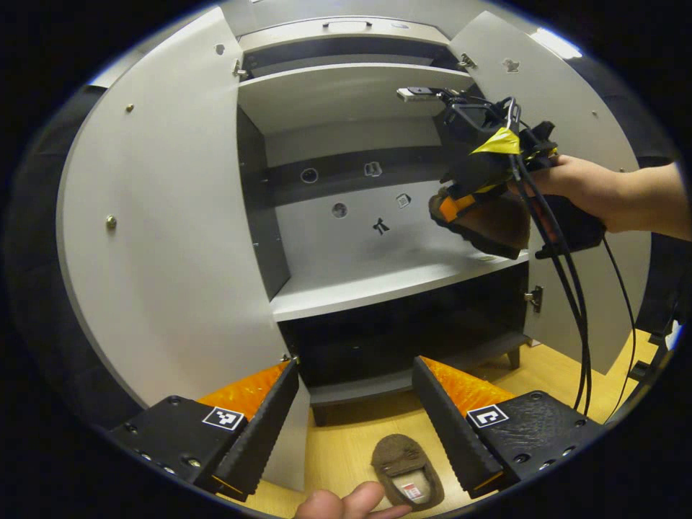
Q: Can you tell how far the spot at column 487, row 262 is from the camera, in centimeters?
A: 34.0 cm or so.
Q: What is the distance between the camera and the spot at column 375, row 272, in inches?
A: Maybe 17.5 in.
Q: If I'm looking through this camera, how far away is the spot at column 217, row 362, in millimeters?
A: 152 mm.
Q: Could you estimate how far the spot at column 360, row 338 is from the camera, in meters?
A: Close to 0.524 m.
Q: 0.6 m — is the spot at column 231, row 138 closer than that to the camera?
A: yes
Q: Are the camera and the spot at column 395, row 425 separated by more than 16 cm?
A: yes
